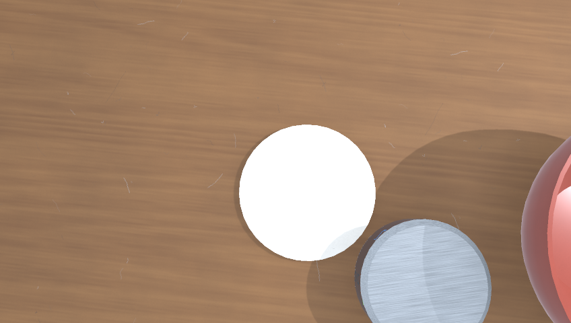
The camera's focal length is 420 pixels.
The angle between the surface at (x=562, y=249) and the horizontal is 0°.
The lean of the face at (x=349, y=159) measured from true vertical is 90°.
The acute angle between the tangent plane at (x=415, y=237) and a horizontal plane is 0°.
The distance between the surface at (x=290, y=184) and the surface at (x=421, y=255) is 0.102 m.
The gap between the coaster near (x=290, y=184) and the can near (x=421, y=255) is 0.006 m.
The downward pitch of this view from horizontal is 83°.
